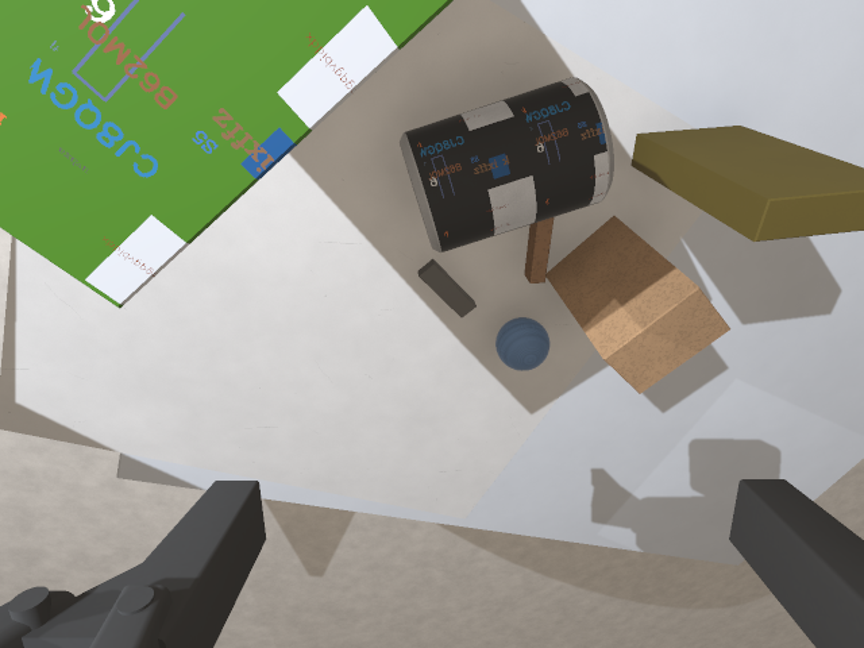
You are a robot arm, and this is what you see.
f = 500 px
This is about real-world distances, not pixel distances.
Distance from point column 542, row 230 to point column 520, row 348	9.0 cm
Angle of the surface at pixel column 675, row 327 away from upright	90°
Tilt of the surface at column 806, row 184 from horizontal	90°
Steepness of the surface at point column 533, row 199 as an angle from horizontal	15°
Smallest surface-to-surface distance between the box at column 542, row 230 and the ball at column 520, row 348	3.1 cm
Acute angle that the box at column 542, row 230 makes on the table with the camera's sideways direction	90°
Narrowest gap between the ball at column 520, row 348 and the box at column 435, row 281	2.8 cm
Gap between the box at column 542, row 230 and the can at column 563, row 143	1.6 cm
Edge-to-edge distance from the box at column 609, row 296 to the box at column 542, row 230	0.5 cm
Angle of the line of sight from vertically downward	34°
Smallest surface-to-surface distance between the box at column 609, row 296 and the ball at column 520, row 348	2.7 cm
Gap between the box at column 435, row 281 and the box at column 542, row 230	4.4 cm
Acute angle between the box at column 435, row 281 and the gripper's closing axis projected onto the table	51°
